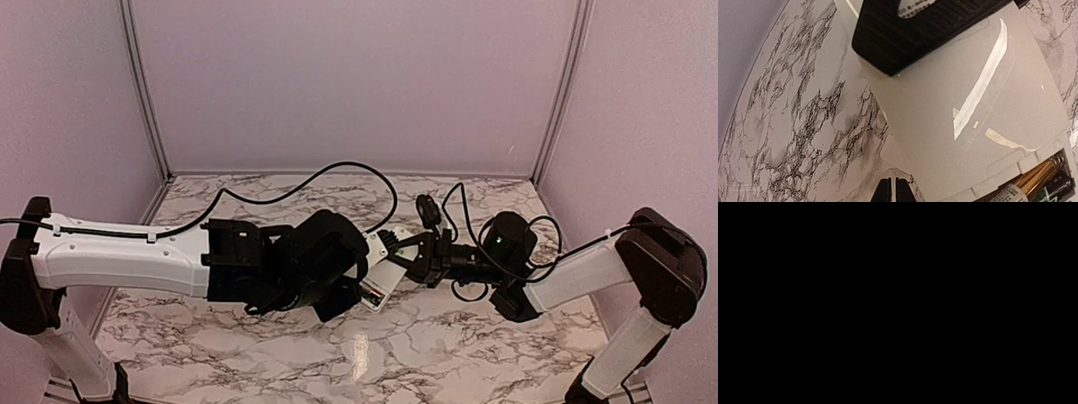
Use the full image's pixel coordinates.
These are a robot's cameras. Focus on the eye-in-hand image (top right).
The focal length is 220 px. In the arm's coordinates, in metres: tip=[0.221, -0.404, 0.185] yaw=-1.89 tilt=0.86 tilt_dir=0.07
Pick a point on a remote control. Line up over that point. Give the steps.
Remote control: pixel (939, 102)
Going straight down, the gripper lands at: (954, 164)
Offset right in the picture ≈ 0.031 m, ignoring height (the point only appears left of the landing spot because of the viewpoint)
Offset up in the picture ≈ 0.030 m
Picture right, in the arm's axes = (cos(yaw), sin(yaw)) = (cos(-1.89), sin(-1.89)) = (-0.314, -0.949)
Picture up, in the arm's axes = (-sin(yaw), cos(yaw)) = (0.949, -0.314)
Move = offset right * picture right + offset up * picture up = 0.031 * (-0.314, -0.949) + 0.030 * (0.949, -0.314) = (0.019, -0.039) m
Goal = tip + move = (0.221, -0.404) + (0.019, -0.039) = (0.240, -0.443) m
Distance to move = sqrt(0.019^2 + (-0.039)^2) = 0.043 m
Lined up to begin with (within 0.02 m)? 0.043 >= 0.02, so no
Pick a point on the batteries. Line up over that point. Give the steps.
Batteries: pixel (1033, 187)
Going straight down, the gripper lands at: (954, 164)
Offset right in the picture ≈ 0.059 m
Offset up in the picture ≈ 0.000 m
Picture right, in the arm's axes = (cos(yaw), sin(yaw)) = (cos(-1.89), sin(-1.89)) = (-0.314, -0.949)
Picture up, in the arm's axes = (-sin(yaw), cos(yaw)) = (0.949, -0.314)
Move = offset right * picture right + offset up * picture up = 0.059 * (-0.314, -0.949) + 0.000 * (0.949, -0.314) = (-0.019, -0.056) m
Goal = tip + move = (0.221, -0.404) + (-0.019, -0.056) = (0.202, -0.460) m
Distance to move = sqrt((-0.019)^2 + (-0.056)^2) = 0.059 m
Lined up to begin with (within 0.02 m)? 0.059 >= 0.02, so no
